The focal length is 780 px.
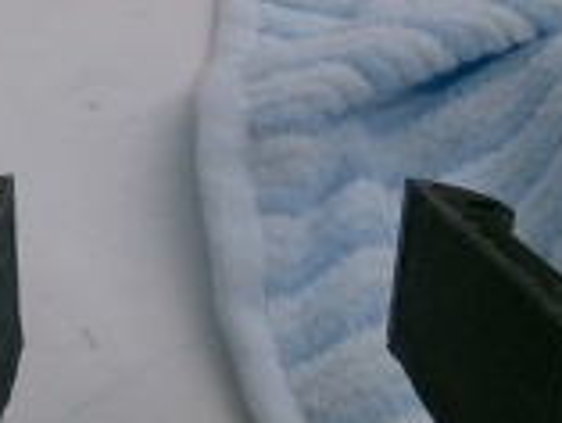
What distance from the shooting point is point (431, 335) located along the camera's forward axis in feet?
0.328

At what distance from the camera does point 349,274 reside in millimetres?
189

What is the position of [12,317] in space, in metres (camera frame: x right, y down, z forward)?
(-0.033, 0.013, 0.092)

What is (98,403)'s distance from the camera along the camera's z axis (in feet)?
0.492

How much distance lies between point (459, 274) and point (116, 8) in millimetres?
170

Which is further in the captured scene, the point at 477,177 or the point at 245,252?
the point at 477,177

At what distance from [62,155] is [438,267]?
11.7cm

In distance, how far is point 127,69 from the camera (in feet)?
0.709

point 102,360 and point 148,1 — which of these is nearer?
point 102,360

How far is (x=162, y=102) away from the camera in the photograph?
212 mm

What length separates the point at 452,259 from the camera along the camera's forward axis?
0.316ft

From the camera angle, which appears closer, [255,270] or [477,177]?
[255,270]

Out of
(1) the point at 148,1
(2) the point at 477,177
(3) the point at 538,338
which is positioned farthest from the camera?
(1) the point at 148,1

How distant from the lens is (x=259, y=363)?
0.167 metres

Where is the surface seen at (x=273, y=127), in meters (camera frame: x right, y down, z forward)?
(-0.003, -0.021, 0.199)

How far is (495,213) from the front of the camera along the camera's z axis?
0.326 feet

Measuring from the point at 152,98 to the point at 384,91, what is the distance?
0.204ft

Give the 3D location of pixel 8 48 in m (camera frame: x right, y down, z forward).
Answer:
(-0.076, -0.046, 0.209)

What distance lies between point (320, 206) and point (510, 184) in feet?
0.163

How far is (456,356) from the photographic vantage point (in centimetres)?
9.4

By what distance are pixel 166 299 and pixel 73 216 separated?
0.030m

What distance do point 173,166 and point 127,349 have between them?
5.5 centimetres

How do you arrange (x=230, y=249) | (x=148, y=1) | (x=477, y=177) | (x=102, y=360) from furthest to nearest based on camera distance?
(x=148, y=1)
(x=477, y=177)
(x=230, y=249)
(x=102, y=360)
